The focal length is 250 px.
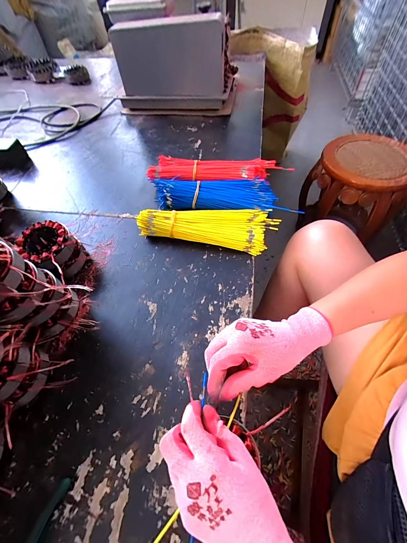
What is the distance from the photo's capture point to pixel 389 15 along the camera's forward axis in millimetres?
1248

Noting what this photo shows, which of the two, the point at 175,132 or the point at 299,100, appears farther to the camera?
the point at 299,100

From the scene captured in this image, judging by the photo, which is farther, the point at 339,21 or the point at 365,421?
the point at 339,21

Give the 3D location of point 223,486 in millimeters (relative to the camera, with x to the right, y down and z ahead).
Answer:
(17, 183, 210)

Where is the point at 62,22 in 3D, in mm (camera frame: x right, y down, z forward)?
(-987, -1746, 1735)

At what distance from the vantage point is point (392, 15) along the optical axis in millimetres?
1232

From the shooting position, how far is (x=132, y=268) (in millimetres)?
465

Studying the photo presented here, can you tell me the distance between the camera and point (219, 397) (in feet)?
0.920

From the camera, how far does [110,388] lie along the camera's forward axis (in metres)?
0.353

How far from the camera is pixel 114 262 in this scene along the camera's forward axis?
473 millimetres

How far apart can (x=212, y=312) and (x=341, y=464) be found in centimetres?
27.4

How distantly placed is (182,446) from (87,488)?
0.160 m

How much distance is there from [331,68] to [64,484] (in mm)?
2824

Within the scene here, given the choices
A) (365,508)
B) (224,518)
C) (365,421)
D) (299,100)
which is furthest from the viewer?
(299,100)

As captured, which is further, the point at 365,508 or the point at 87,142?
the point at 87,142

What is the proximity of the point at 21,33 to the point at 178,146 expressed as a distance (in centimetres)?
161.5

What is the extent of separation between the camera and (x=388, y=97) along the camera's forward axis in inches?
42.14

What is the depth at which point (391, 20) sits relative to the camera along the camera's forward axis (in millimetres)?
1229

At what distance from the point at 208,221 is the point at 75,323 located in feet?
0.941

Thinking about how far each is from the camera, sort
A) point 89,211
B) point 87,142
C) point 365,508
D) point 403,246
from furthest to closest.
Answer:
point 403,246 > point 87,142 > point 89,211 > point 365,508

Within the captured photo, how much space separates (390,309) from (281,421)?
0.634 meters

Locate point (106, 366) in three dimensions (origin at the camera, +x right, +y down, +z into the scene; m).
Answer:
(-0.145, 0.143, 0.372)

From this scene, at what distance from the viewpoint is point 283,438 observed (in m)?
0.762
